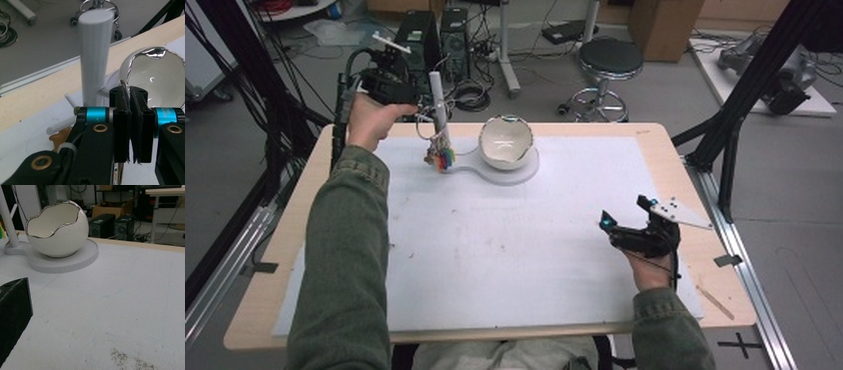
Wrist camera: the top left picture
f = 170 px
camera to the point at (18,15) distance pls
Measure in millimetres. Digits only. 1478
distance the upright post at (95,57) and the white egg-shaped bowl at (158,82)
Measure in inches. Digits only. 10.1
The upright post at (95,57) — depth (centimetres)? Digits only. 11.5
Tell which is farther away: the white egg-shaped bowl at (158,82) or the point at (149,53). white egg-shaped bowl at (158,82)
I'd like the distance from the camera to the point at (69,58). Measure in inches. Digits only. 50.3
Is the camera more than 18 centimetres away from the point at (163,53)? Yes
